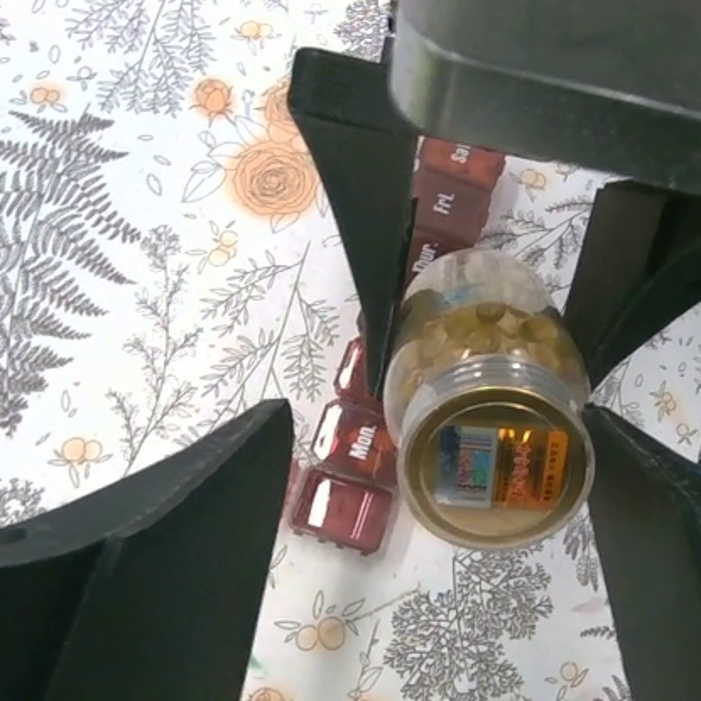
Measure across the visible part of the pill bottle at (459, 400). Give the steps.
Physical size ≈ 4.8 cm
Endpoints: (384, 406), (587, 392)
Size in pixels = √((587 - 384)² + (406 - 392)²) = 203 px
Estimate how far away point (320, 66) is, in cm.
10.1
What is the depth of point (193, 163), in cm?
32.3
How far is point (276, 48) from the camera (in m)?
0.34
